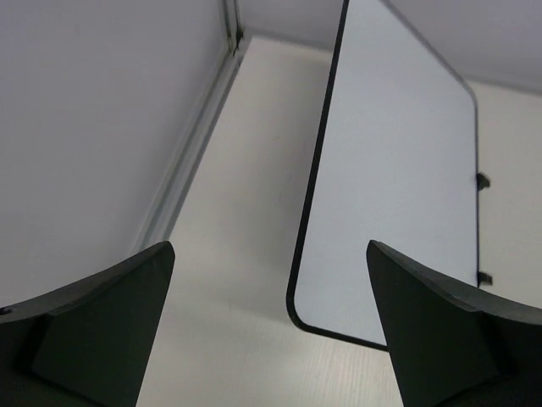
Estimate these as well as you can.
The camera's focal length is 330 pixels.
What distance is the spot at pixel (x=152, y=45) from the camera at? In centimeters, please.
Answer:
Approximately 41.7 centimeters.
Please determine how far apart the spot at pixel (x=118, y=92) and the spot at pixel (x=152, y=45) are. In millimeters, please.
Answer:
I get 88 millimeters.
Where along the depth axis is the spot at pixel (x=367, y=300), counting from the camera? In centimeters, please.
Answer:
Around 30.7 centimeters.
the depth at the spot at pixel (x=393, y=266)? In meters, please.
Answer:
It's 0.118 meters away.
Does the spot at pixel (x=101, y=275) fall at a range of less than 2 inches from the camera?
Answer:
nope
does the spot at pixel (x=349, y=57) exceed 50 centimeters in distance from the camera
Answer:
nope
